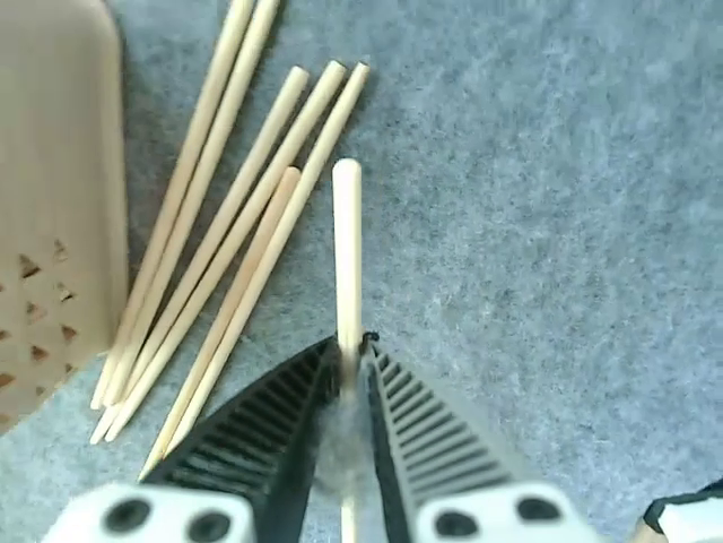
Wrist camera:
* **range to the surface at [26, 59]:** 0.139 m
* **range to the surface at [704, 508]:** 0.197 m
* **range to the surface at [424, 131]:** 0.172 m
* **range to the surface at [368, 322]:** 0.201 m
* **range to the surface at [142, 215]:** 0.200 m
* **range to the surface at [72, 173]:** 0.168 m
